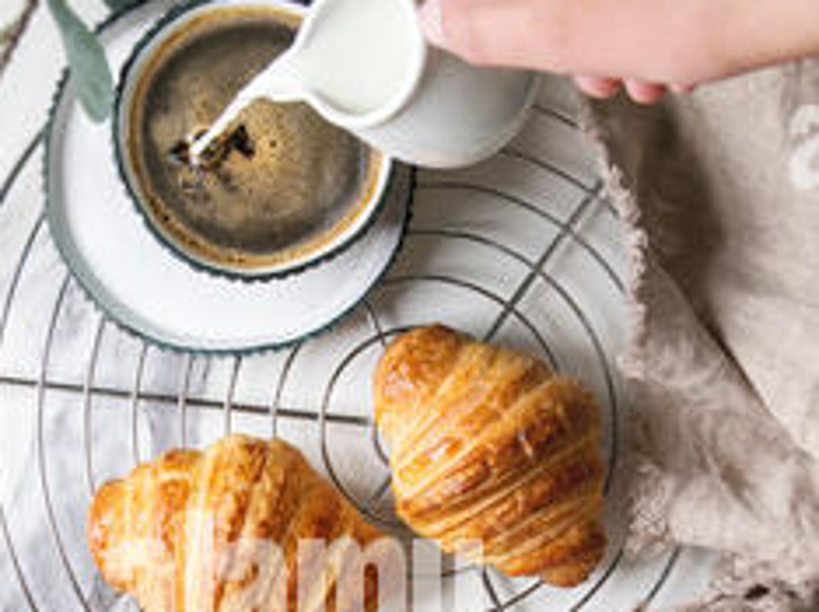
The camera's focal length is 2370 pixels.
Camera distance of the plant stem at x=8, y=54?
Somewhere near 97.9 centimeters.
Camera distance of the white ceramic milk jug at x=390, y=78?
Somewhere near 86.1 centimeters.
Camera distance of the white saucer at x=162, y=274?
Somewhere near 97.6 centimeters.
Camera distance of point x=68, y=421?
Somewhere near 101.1 centimeters.
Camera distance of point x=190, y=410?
Somewhere near 100.7 centimeters.
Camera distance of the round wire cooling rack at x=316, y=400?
Somewhere near 100.2 centimeters.
